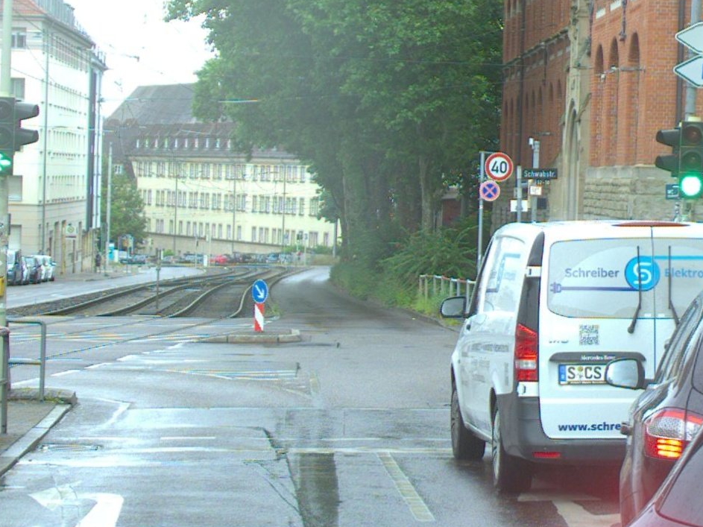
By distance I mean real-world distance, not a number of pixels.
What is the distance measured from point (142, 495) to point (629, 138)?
43889mm

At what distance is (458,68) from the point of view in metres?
78.5

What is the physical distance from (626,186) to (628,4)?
4.96m

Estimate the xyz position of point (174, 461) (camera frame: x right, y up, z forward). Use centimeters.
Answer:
(-140, -155, 2018)

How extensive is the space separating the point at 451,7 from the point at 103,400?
50027 mm

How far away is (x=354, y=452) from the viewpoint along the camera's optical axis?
21.3 meters

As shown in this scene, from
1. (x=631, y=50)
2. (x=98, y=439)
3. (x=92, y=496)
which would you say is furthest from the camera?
(x=631, y=50)

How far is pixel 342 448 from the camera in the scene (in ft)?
69.5

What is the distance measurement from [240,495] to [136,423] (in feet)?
24.7

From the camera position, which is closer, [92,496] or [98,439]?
[92,496]

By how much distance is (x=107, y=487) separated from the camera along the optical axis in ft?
58.6

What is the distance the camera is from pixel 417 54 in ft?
249

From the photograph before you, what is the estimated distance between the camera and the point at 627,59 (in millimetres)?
60272

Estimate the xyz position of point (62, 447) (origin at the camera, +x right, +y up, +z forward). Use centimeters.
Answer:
(-244, -155, 2170)

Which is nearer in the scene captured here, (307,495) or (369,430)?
(307,495)

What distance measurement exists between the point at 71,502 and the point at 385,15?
59397 millimetres

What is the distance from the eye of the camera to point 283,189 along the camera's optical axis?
45464 mm

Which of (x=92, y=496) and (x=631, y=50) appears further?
(x=631, y=50)

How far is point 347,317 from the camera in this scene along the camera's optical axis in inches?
1798

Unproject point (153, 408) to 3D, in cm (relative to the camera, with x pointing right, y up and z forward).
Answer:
(-208, -151, 2705)

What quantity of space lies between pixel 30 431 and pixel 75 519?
287 inches

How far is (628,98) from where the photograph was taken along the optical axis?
60.1 meters

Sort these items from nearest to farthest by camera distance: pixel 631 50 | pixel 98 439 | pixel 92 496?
pixel 92 496, pixel 98 439, pixel 631 50
